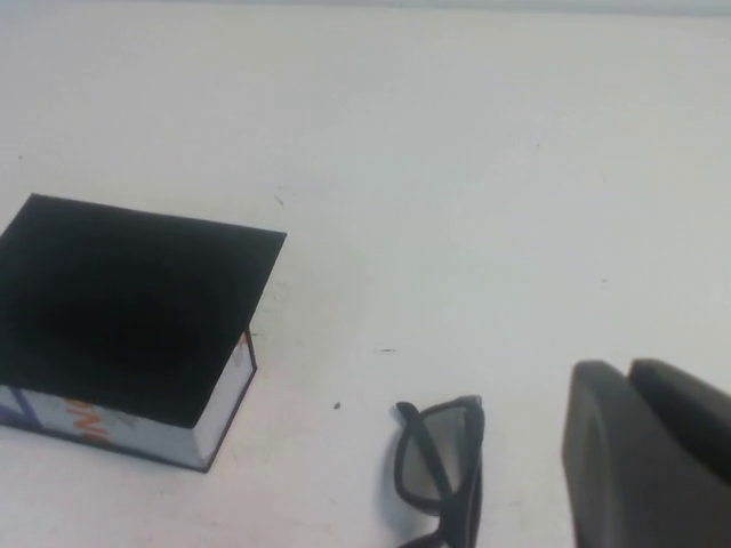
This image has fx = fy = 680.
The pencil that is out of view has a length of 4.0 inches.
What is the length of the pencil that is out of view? 4.0 inches
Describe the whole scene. A few items rest on a pale, slightly marked surface. There is a boxy item with a black top and printed sides on the left, and another item with dark frames and a lens near the bottom. A blurry dark gripper shows at the lower right, and the rest of the surface is mostly empty.
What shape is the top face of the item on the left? Roughly rectangular
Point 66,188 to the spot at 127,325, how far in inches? 8.1
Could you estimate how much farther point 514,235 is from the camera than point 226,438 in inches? 4.4
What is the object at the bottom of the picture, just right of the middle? It is a pair of dark-framed glasses.
